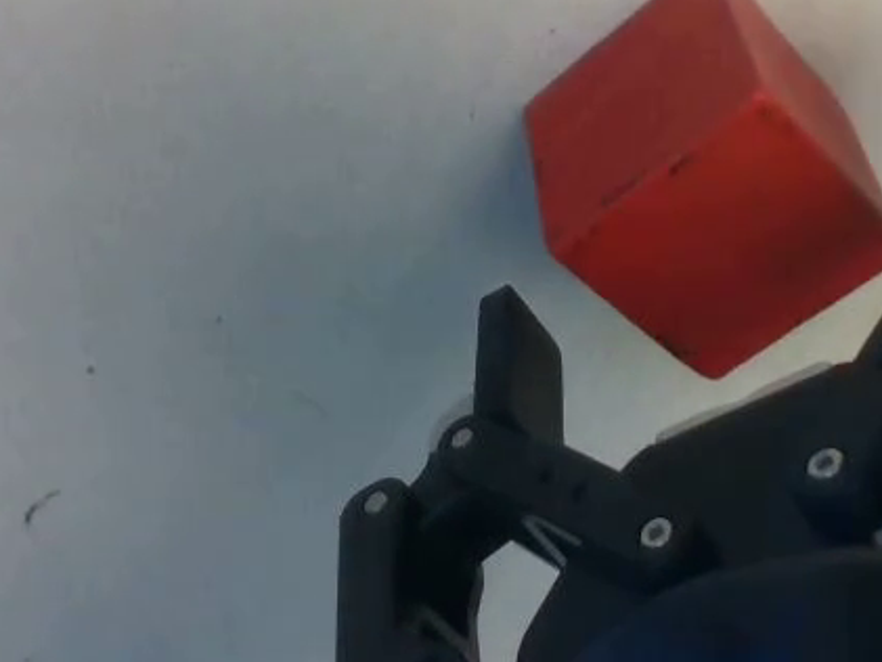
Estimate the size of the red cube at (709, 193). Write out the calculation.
Actual size ≈ 6.9 cm
Edge pixels: (589, 50), (811, 315)
Size in pixels = sqrt((811 - 589)^2 + (315 - 50)^2) = 346 px
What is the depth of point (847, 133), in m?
0.259
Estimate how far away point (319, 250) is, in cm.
28.4
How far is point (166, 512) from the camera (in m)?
0.338
